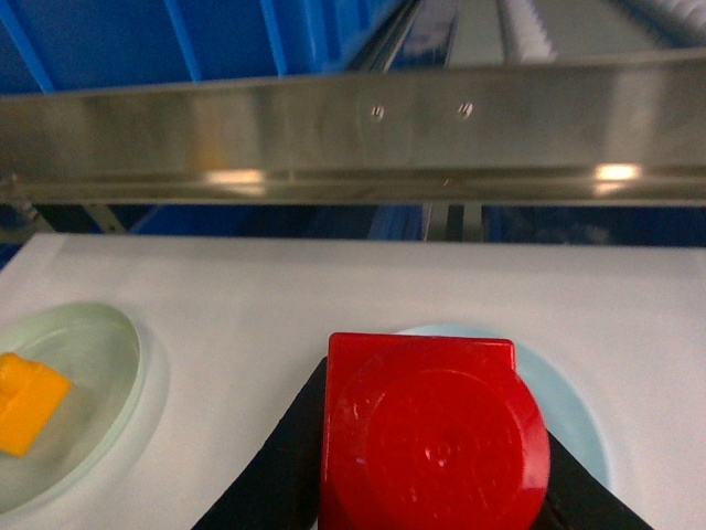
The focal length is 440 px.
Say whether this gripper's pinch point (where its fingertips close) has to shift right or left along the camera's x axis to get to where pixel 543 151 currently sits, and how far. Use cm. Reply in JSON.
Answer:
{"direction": "right", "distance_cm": 11.1}

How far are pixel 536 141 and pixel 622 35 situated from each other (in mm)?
309

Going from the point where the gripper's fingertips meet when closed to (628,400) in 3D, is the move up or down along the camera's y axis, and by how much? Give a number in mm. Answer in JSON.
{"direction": "down", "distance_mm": 63}

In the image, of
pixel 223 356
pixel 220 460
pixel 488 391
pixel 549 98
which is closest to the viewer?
pixel 488 391

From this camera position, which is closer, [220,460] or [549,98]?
[549,98]

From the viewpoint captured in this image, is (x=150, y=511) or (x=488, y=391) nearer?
(x=488, y=391)

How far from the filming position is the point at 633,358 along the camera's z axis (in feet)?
1.04

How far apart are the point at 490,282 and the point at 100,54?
13.64 inches

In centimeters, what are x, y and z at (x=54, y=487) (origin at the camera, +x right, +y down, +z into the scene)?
(-20.8, 14.5, 29.8)

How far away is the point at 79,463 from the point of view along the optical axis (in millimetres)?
323

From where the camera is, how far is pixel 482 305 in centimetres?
36.6

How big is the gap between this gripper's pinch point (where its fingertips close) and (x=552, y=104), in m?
0.24

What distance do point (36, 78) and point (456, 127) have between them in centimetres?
31.5

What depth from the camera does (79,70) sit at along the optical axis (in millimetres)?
326

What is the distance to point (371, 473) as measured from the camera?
6.0cm

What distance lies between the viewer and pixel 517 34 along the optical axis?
43.4 centimetres

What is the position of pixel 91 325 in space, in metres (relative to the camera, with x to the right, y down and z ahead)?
(-0.250, 0.047, 0.406)

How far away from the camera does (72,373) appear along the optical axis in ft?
1.24

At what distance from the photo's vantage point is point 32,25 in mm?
311

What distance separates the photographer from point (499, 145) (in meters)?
0.29

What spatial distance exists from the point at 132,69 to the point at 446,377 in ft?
1.14

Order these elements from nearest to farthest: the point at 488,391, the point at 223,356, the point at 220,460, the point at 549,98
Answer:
the point at 488,391, the point at 549,98, the point at 220,460, the point at 223,356

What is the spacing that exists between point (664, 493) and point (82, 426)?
0.41 meters

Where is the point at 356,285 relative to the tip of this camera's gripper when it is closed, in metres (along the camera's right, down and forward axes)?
(-0.013, -0.013, 0.300)

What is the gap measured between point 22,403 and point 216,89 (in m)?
0.27

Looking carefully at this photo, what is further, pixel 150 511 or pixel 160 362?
pixel 160 362

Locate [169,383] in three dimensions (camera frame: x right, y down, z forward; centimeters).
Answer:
(-15.7, 8.9, 36.0)
